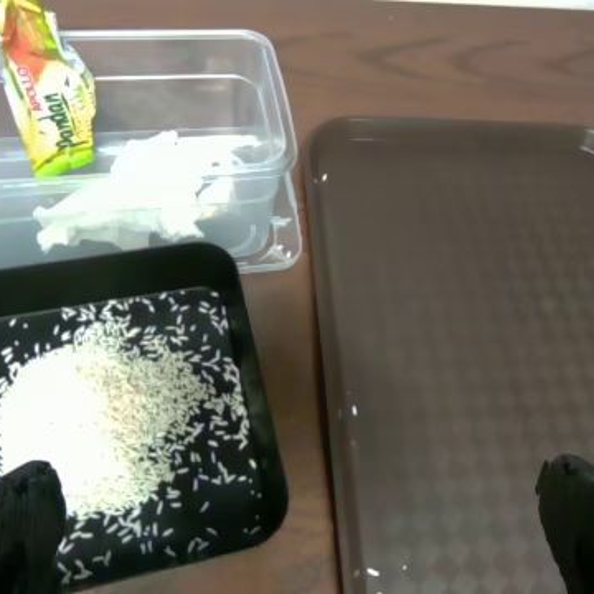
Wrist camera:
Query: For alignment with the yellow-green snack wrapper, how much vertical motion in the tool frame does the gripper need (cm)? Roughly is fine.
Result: Should be 4 centimetres up.
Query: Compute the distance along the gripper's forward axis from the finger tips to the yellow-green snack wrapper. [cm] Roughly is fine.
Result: 32 centimetres from the fingertips.
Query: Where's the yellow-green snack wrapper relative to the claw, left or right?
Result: Easy: left.
